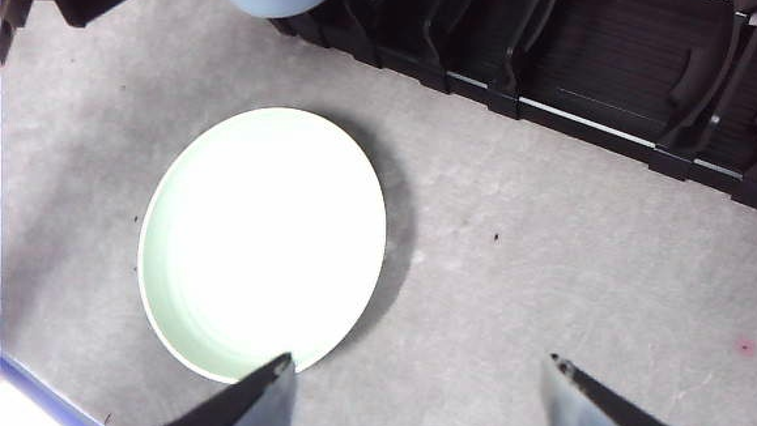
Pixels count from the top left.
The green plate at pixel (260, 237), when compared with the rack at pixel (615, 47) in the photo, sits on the left.
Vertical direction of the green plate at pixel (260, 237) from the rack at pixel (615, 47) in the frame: down
